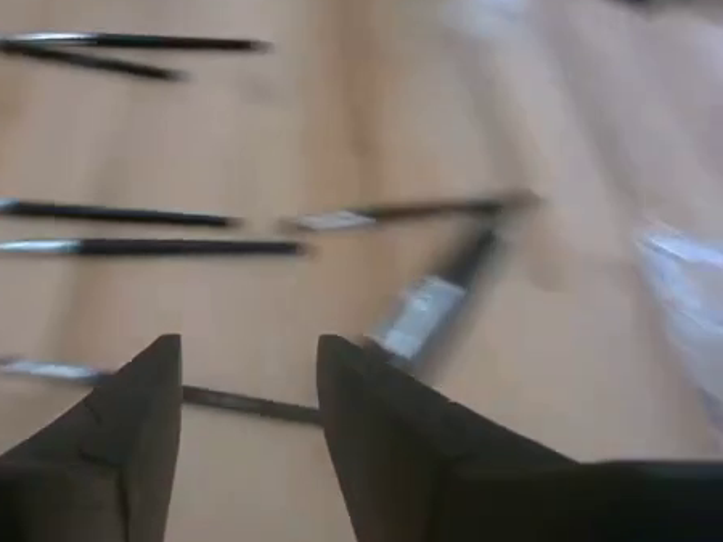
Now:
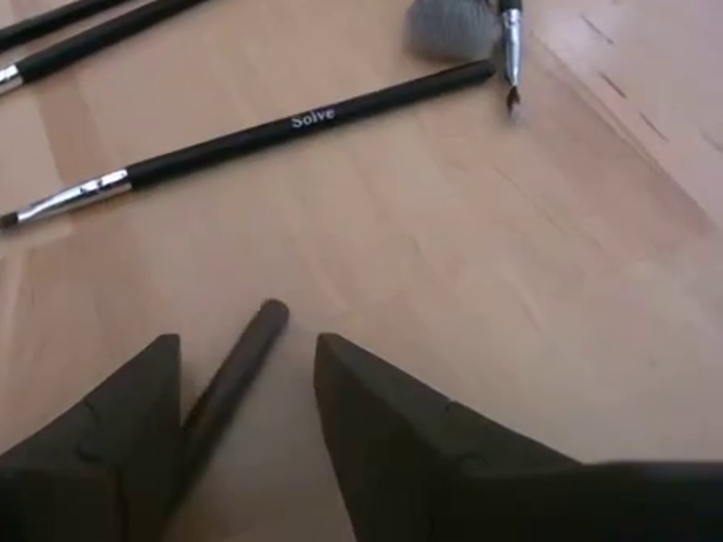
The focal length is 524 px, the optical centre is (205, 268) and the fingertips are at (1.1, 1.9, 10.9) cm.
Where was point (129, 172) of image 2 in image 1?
[94, 375]
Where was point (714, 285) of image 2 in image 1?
out of view
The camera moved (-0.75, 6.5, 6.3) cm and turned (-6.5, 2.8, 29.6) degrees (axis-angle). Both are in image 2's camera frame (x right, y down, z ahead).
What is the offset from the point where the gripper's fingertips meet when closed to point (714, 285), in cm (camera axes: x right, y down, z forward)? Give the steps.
In image 1: out of view, so can't triangulate
Depth by eye ≈ 10.5 cm
Right of the camera = (x - centre x) * depth / focal length = (714 - 205) * 10.5 / 524 = 10.2 cm
Down from the camera = (y - centre y) * depth / focal length = (285 - 268) * 10.5 / 524 = 0.3 cm
From the fingertips = (right, down, depth) - fingertips = (10.2, 0.3, 10.5) - (1.1, 1.9, 10.9) = (9.1, -1.6, -0.4) cm
Between the fingers? no
